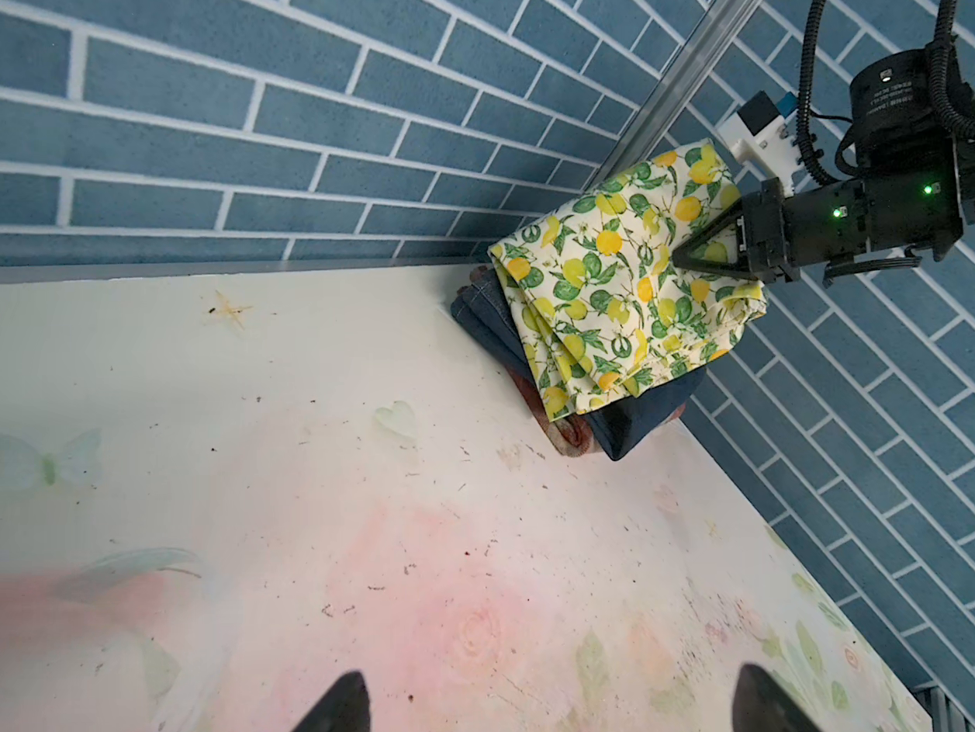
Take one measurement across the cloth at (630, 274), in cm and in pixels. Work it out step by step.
Actual span: about 18.2 cm
Edges: (594, 189), (674, 378)
Span in the image = sqrt((674 - 594)^2 + (378 - 189)^2) = 205 px
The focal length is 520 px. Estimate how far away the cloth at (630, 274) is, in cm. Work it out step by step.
Depth = focal length * actual span / span in the image = 520 * 18.2 / 205 = 46.2 cm
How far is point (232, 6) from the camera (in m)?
0.291
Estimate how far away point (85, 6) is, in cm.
25.3
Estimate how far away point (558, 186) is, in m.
0.678
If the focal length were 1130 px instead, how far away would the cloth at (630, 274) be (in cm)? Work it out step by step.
Depth = focal length * actual span / span in the image = 1130 * 18.2 / 205 = 100.3 cm
